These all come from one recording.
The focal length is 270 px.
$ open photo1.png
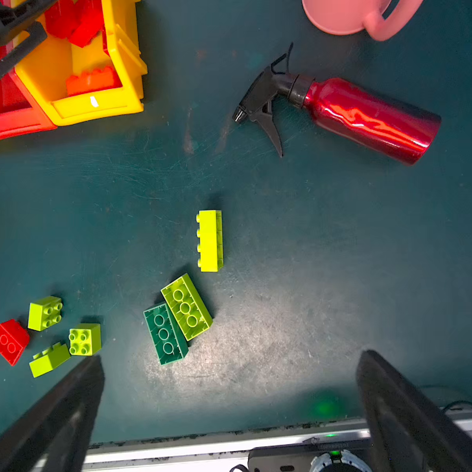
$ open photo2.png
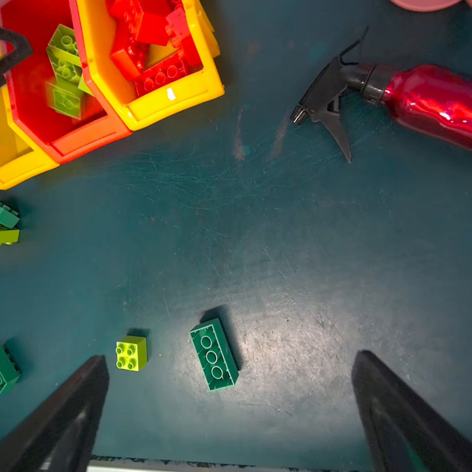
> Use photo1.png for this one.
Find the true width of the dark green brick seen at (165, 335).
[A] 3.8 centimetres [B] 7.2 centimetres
[A] 3.8 centimetres
